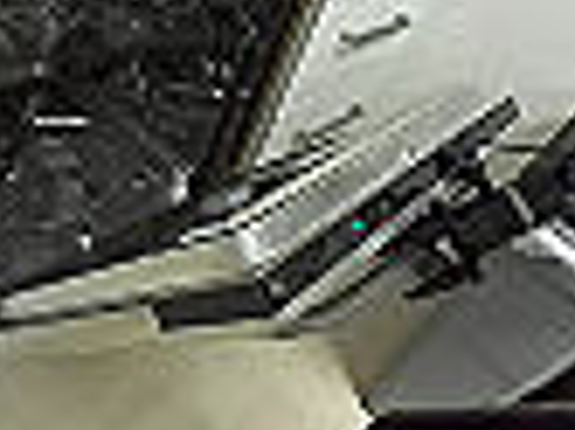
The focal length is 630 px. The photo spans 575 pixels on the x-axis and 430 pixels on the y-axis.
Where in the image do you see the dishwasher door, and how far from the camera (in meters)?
(329, 190), 0.627 meters

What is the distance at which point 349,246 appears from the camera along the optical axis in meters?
0.621

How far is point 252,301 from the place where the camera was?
0.568 m

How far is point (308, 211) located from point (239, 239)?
0.258 feet

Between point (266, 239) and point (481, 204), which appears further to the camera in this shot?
point (481, 204)

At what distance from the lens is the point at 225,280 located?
57.3cm

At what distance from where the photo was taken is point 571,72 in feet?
4.601

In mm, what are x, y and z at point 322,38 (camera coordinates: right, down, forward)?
(63, -325, 1188)

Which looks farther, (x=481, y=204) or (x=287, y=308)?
(x=481, y=204)

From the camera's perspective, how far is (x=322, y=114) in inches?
58.42

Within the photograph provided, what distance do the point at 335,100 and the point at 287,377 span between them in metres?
0.656

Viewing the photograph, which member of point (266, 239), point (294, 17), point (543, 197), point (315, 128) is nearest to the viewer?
point (266, 239)

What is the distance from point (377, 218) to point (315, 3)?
0.546m

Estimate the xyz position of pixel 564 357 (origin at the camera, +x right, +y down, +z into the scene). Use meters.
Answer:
(0.498, 0.257, 1.132)

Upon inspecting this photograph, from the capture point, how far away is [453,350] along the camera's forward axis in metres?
1.315

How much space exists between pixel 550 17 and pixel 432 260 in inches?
35.29

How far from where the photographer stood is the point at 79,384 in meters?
1.190

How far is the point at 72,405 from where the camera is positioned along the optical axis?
1.157 m
